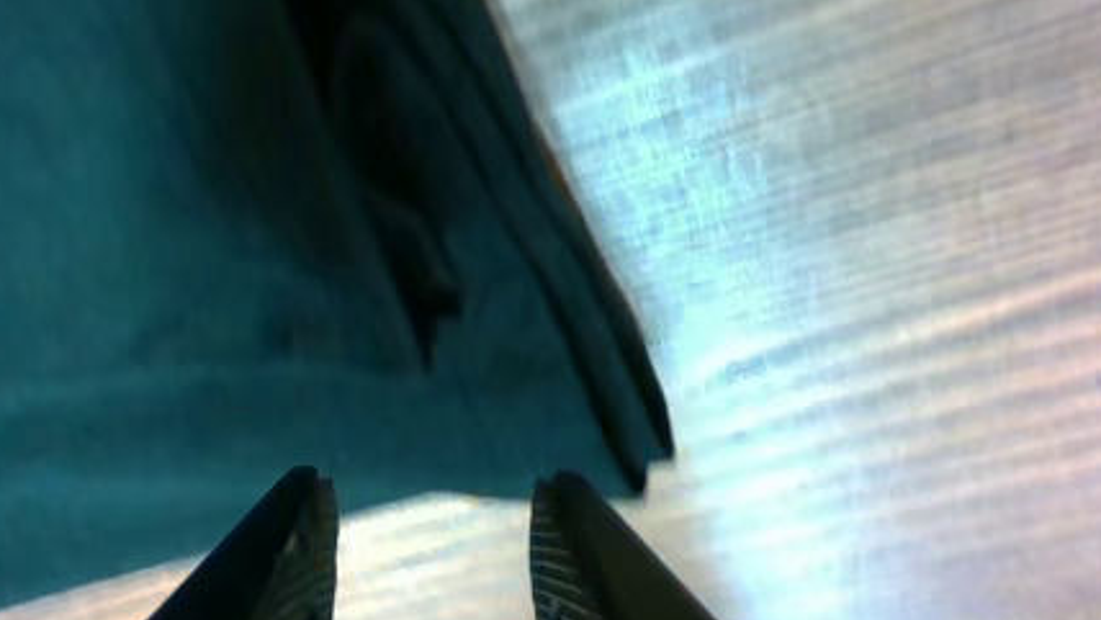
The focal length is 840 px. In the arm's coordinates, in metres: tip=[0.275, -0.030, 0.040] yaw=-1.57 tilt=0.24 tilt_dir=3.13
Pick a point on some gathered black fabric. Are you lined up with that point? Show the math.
Gathered black fabric: pixel (104, 232)
Going straight down, the gripper lands at: (431, 242)
Error right in the picture ≈ -0.053 m
Error up in the picture ≈ 0.000 m
Picture right, in the arm's axes = (cos(yaw), sin(yaw)) = (cos(-1.57), sin(-1.57)) = (0.001, -1.000)
Picture up, in the arm's axes = (-sin(yaw), cos(yaw)) = (1.000, 0.001)
Move = error right × picture right + error up × picture up = -0.053 × (0.001, -1.000) + 0.000 × (1.000, 0.001) = (0.000, 0.053) m
Goal = tip + move = (0.275, -0.030) + (0.000, 0.053) = (0.275, 0.023) m
Length of the move = √(0.000² + 0.053²) = 0.053 m
Lined up (within 0.02 m)? 0.053 ≥ 0.02, so no
